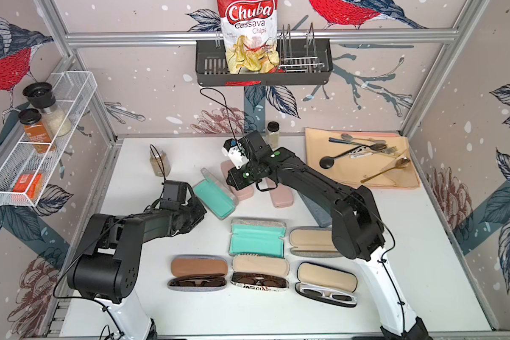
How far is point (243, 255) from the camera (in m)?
0.864
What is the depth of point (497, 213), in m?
0.837
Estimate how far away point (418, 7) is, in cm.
91.5
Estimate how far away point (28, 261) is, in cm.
81.4
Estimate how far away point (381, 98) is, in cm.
118.4
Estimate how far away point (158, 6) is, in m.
0.905
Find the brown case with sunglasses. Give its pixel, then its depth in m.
(193, 272), 0.894 m
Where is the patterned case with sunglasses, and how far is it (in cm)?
(260, 272), 86.4 cm
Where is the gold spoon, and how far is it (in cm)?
(403, 161), 111.2 cm
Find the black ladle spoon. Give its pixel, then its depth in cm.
(326, 162), 114.0 cm
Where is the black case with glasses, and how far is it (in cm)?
(321, 282), 84.7 cm
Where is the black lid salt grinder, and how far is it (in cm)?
(39, 95), 72.8 cm
